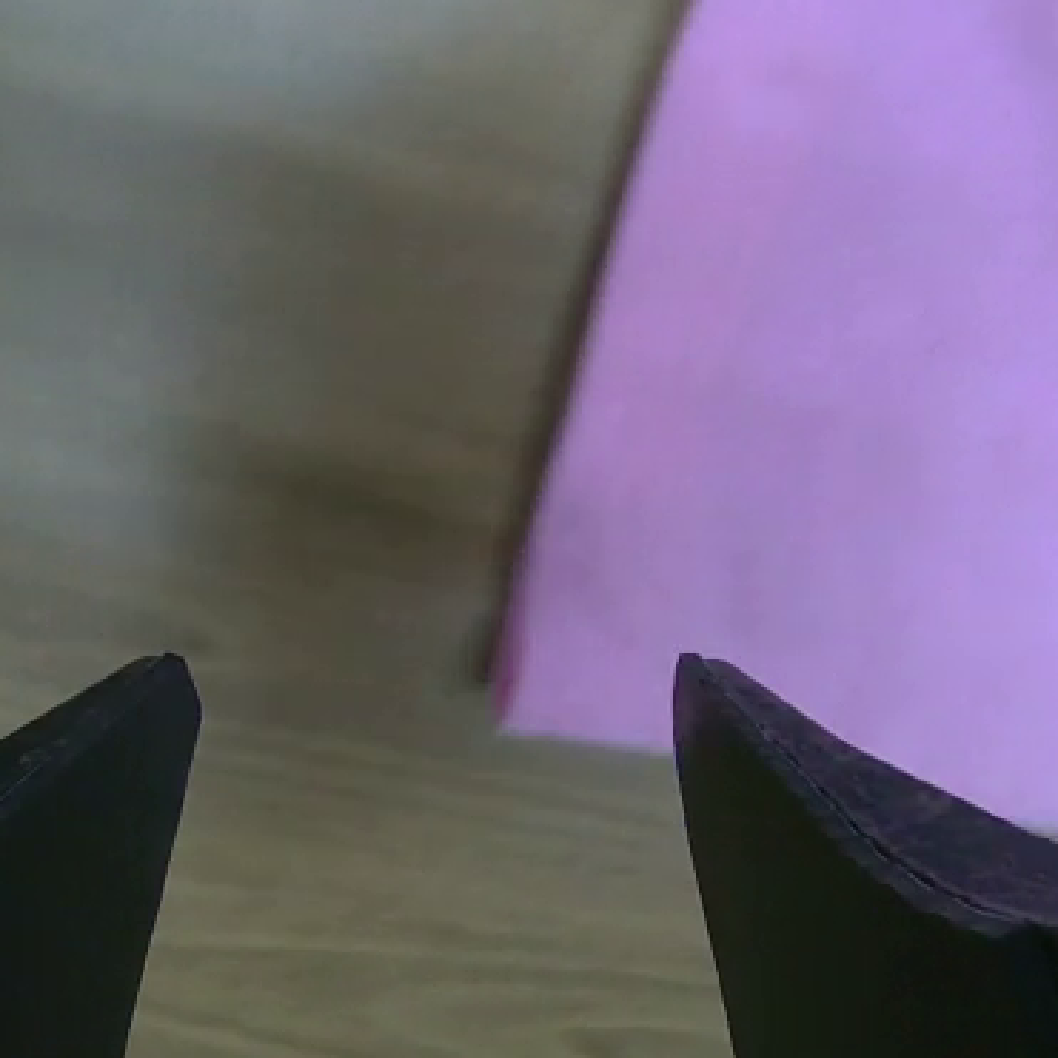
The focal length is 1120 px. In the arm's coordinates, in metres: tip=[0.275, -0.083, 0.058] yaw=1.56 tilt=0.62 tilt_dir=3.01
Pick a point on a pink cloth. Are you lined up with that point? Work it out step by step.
Pink cloth: pixel (971, 429)
Going straight down, the gripper lands at: (419, 590)
Offset right in the image ~ 0.092 m
Offset up in the image ~ 0.026 m
Image right, in the arm's axes = (cos(yaw), sin(yaw)) = (cos(1.56), sin(1.56)) = (0.011, 1.000)
Image up, in the arm's axes = (-sin(yaw), cos(yaw)) = (-1.000, 0.011)
Move = offset right * image right + offset up * image up = 0.092 * (0.011, 1.000) + 0.026 * (-1.000, 0.011) = (-0.025, 0.092) m
Goal = tip + move = (0.275, -0.083) + (-0.025, 0.092) = (0.250, 0.009) m
Length of the move = sqrt((-0.025)**2 + 0.092**2) = 0.095 m
Lined up (within 0.02 m)? 0.095 >= 0.02, so no
